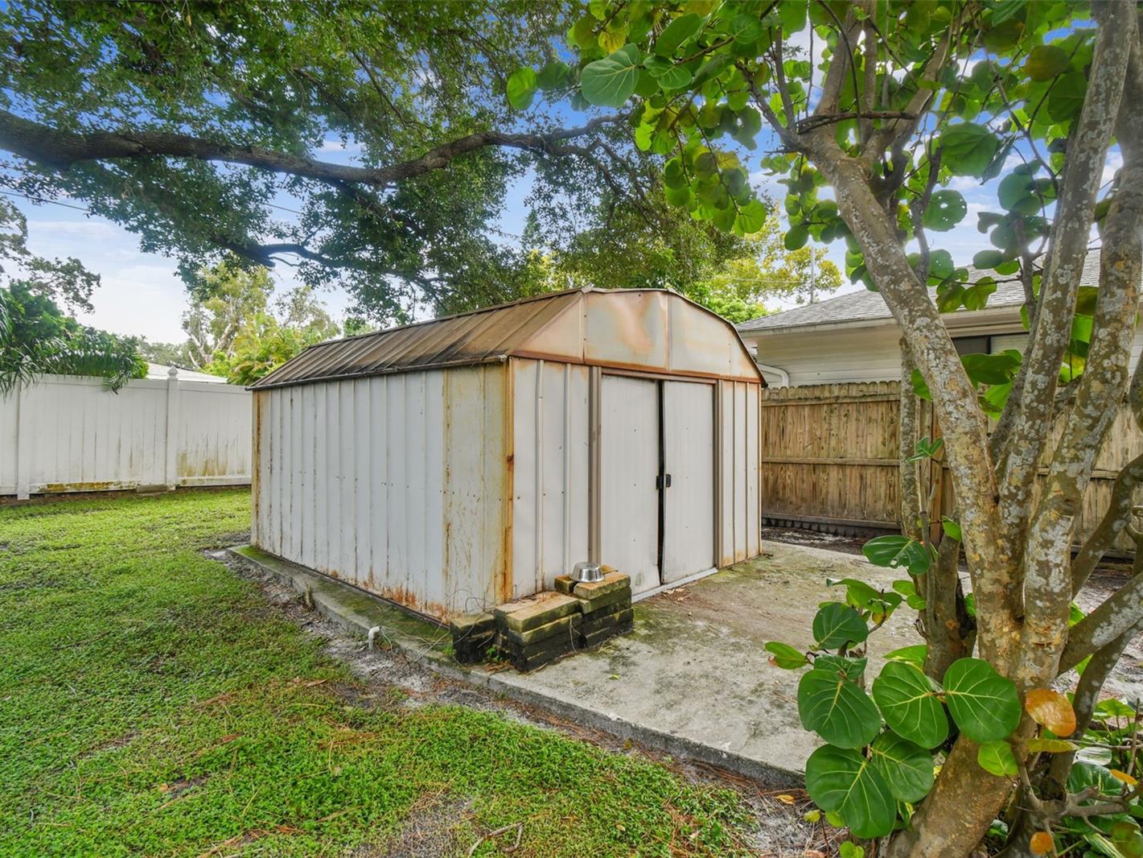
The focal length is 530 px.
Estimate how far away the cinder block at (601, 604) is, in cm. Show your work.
Endpoints: (581, 612), (631, 597)
Real size ≈ 35.7 cm
Size in pixels = √((631 - 581)² + (612 - 597)²) = 52 px
Depth = focal length · real size / size in pixels = 530 · 35.7 / 52 = 363.9 cm
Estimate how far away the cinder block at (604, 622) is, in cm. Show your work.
Endpoints: (581, 626), (633, 618)
Real size ≈ 36.1 cm
Size in pixels = √((633 - 581)² + (626 - 618)²) = 53 px
Depth = focal length · real size / size in pixels = 530 · 36.1 / 53 = 361.0 cm
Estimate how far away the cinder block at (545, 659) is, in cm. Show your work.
Endpoints: (511, 662), (573, 651)
Real size ≈ 37.6 cm
Size in pixels = √((573 - 511)² + (662 - 651)²) = 63 px
Depth = focal length · real size / size in pixels = 530 · 37.6 / 63 = 316.3 cm
